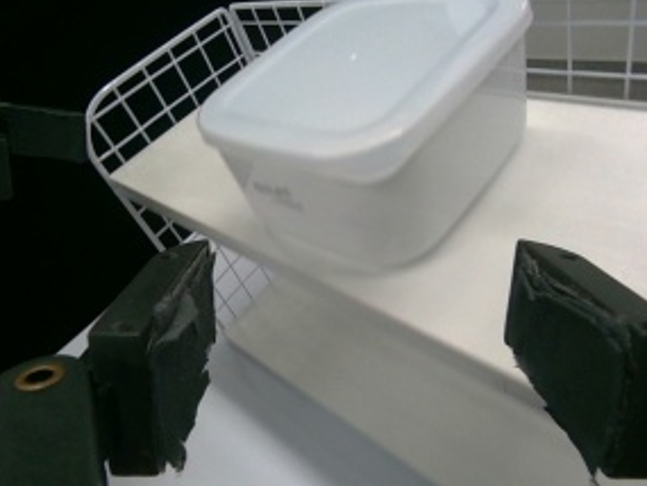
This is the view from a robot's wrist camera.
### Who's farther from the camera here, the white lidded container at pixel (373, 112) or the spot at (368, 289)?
the spot at (368, 289)

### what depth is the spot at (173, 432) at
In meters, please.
about 0.077 m

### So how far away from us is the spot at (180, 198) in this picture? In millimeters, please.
about 289 mm

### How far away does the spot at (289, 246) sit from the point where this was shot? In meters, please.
about 0.230 m

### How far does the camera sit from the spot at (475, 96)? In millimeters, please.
about 188 mm

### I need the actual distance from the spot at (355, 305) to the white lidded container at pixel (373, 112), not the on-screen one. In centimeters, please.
about 7.5 cm

